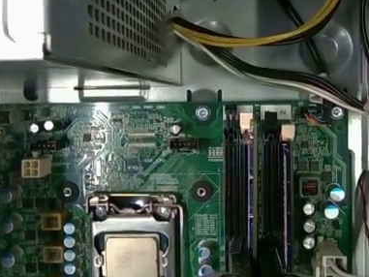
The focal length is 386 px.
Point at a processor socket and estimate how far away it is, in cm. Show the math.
Pixel: (134, 258)
Edges: (91, 249), (183, 246)
Size in pixels = √((183 − 91)² + (249 − 246)²) = 92 px
Actual size ≈ 5.0 cm
Depth = focal length × actual size ÷ size in pixels = 386 × 5.0 ÷ 92 = 21.0 cm
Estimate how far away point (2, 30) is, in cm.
7.0
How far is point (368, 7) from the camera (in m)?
0.21
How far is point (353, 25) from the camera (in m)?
0.22
